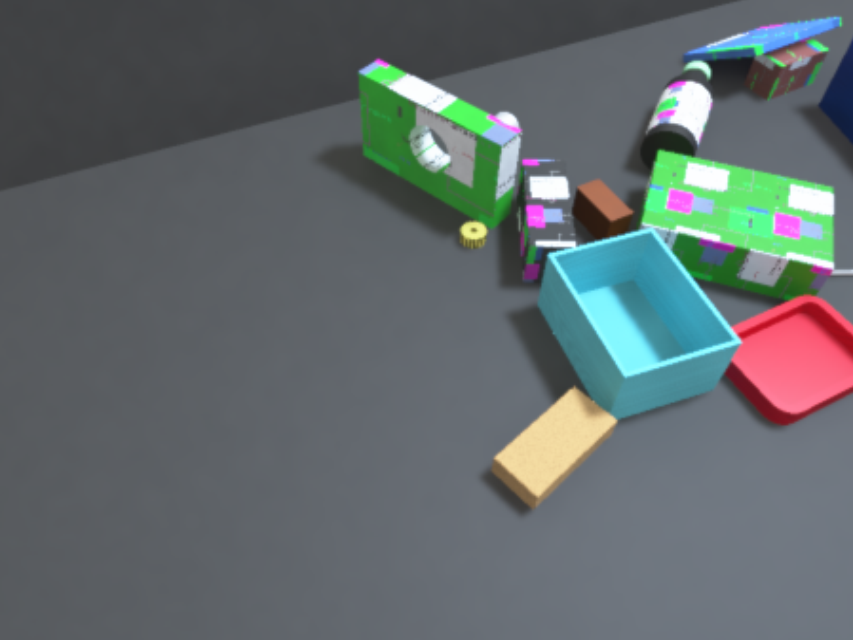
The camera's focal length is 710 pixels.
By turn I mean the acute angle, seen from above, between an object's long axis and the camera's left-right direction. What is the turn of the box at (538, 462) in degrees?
43

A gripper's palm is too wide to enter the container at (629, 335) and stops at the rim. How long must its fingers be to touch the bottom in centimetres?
6.1

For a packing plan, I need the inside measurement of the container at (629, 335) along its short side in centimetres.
9.0

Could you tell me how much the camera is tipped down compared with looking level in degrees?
52

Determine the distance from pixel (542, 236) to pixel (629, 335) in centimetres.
11.2

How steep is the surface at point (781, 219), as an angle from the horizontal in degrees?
0

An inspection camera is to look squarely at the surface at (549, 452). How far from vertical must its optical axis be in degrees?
0

